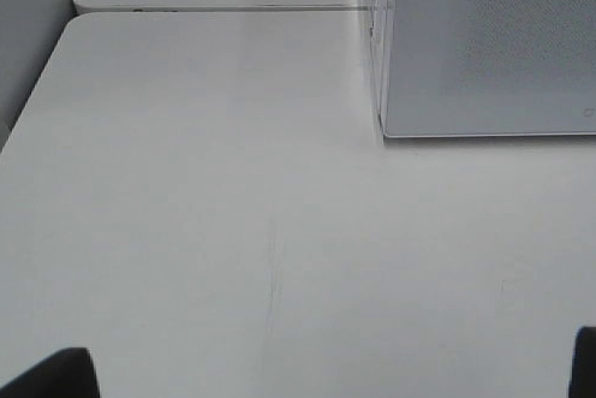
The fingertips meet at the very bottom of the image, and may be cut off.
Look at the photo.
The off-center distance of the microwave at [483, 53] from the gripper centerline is 12cm to the right.
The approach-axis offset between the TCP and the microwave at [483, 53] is 38cm.
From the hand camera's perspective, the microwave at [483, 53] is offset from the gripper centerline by 4cm up.
